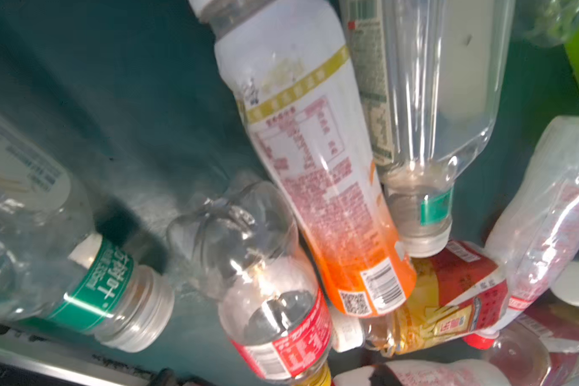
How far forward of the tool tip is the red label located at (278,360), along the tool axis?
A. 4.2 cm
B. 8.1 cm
A. 4.2 cm
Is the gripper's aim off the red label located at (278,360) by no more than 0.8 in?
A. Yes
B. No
B. No
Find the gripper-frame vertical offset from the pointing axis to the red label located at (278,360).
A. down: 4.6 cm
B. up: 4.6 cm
A. down: 4.6 cm
